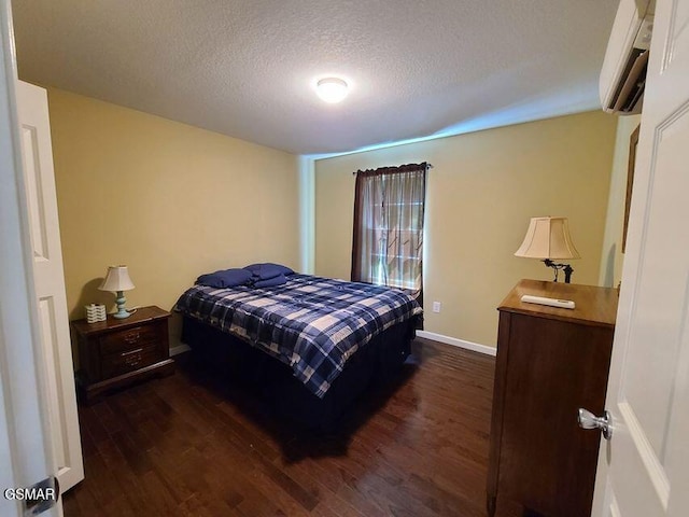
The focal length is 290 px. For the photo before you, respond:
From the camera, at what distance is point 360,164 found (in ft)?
13.0

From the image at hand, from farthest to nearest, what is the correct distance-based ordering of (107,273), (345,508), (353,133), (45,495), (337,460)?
(353,133), (107,273), (337,460), (345,508), (45,495)

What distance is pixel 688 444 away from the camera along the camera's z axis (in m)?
0.41

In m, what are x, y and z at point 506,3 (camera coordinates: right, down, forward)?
(0.76, -1.19, 1.37)

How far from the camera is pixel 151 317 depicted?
8.20 ft

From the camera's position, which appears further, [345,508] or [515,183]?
[515,183]

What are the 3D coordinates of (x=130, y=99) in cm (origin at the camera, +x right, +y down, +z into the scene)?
(-179, -133, 244)

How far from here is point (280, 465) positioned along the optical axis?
1.67m

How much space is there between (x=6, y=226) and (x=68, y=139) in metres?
2.70

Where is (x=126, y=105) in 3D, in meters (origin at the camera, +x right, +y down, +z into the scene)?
(-1.90, -1.34, 2.54)

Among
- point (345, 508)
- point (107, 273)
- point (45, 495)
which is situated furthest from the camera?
point (107, 273)

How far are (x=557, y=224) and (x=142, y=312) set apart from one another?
10.7ft

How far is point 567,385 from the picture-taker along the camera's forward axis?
117cm

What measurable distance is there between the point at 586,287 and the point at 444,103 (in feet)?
5.65

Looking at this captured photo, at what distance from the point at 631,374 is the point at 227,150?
3.72 meters

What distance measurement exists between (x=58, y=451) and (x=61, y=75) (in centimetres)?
240

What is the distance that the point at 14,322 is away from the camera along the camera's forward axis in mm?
438

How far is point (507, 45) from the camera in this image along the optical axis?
1.67m

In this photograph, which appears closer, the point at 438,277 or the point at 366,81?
the point at 366,81

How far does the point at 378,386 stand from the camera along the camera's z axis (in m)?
2.52

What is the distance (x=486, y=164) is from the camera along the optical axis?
3.05 m

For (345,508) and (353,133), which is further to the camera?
(353,133)

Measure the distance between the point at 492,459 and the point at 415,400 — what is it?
3.37ft
